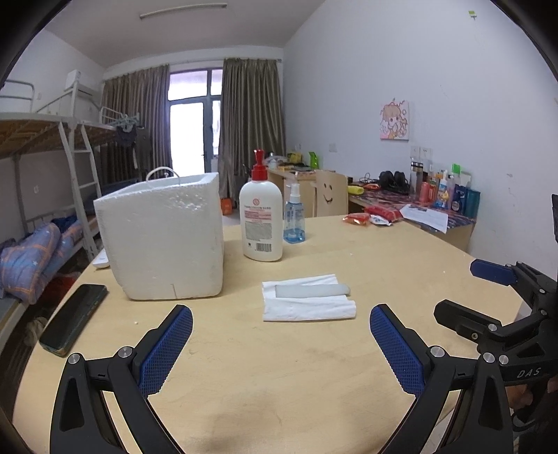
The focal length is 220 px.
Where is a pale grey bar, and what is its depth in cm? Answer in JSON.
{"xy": [310, 290], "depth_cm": 29.9}
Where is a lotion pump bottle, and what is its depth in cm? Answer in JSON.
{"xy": [261, 220], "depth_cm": 36.3}
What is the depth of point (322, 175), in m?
1.198
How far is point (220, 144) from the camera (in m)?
3.232
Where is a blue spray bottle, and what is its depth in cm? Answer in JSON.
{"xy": [294, 217], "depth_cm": 45.5}
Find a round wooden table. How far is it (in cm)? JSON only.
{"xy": [314, 384], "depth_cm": 17.2}
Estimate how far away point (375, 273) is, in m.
0.356
